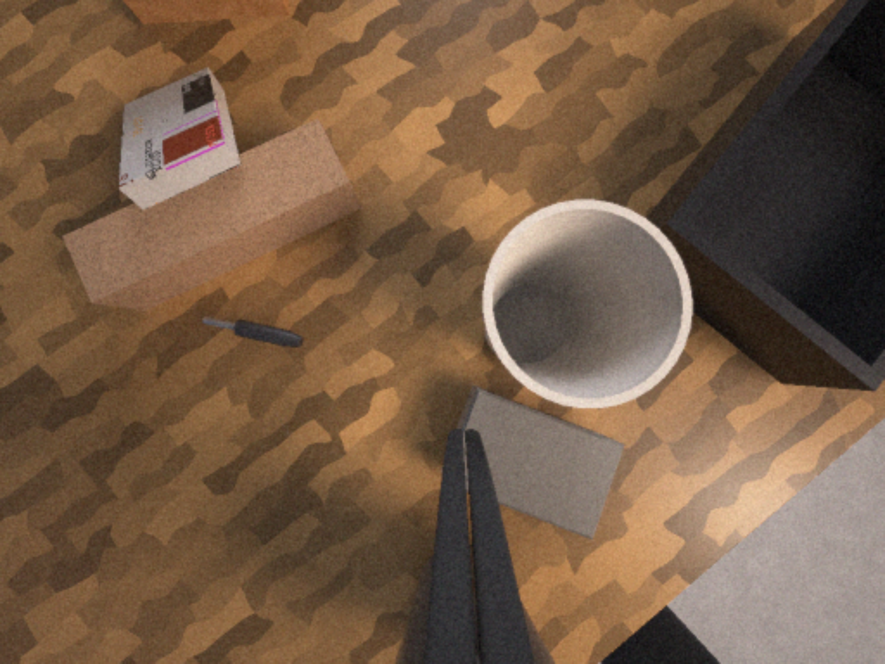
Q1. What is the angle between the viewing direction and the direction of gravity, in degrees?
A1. 4

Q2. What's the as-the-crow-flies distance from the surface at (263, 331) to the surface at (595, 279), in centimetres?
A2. 15.8

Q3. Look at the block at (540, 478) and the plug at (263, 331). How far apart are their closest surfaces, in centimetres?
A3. 8.9

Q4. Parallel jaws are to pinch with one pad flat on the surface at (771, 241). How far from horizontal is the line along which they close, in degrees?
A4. 90

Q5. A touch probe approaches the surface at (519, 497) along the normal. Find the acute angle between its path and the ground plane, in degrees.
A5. 89

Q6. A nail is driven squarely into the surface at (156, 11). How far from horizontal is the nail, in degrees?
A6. 0

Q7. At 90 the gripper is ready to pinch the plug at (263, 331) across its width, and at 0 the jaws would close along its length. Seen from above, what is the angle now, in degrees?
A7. 12

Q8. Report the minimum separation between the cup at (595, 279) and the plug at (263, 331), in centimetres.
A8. 9.2

